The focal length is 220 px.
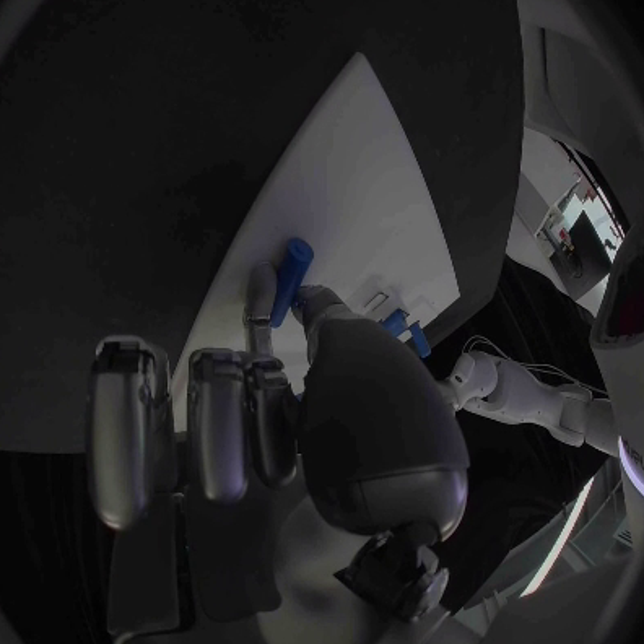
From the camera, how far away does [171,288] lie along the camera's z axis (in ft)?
0.335

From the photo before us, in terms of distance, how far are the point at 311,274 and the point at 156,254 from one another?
9.3 centimetres

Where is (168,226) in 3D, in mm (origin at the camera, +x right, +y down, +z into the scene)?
(-67, -35, 78)

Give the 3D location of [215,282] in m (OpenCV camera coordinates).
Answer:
(-0.059, -0.018, 0.113)

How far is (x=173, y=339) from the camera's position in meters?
0.131

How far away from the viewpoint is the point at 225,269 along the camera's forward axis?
0.109m

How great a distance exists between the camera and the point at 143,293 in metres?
0.094

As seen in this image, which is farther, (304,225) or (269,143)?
(304,225)

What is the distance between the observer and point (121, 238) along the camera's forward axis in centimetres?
6.8

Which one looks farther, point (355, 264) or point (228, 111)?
point (355, 264)

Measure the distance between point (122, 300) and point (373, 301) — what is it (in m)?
0.183

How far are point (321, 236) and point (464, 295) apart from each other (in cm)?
39.0

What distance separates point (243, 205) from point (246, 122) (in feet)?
0.102

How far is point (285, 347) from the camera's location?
8.20 inches

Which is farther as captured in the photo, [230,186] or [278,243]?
[278,243]

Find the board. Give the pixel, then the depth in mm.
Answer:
[366, 184], 109 mm

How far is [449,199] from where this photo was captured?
150 millimetres

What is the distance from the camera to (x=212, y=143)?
65 mm
